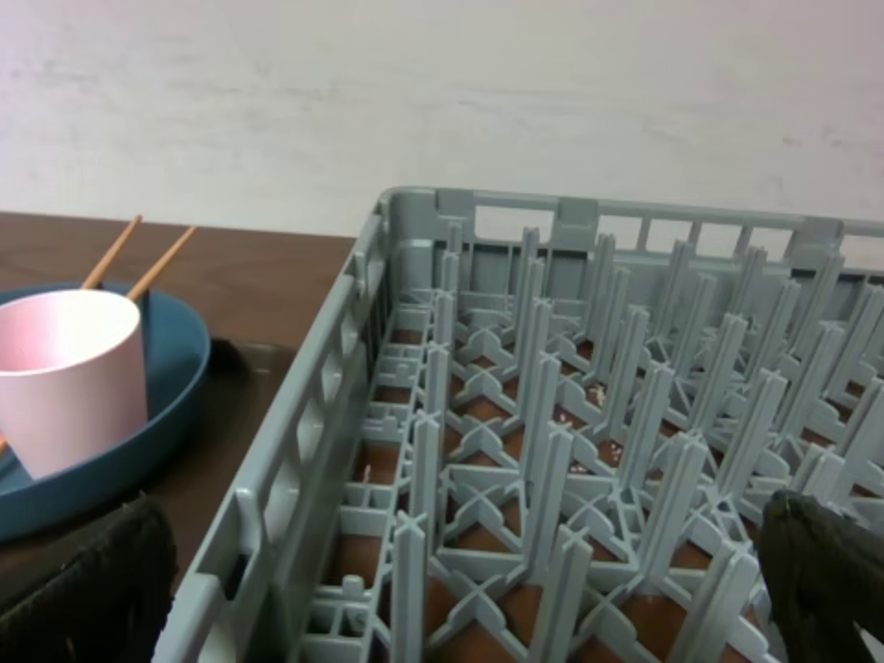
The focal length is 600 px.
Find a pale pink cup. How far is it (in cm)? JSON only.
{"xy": [46, 352], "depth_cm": 30.3}
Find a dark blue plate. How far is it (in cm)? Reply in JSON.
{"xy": [13, 505], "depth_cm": 24.9}
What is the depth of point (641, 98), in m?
0.54
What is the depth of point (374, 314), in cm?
38.9
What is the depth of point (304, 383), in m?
0.24
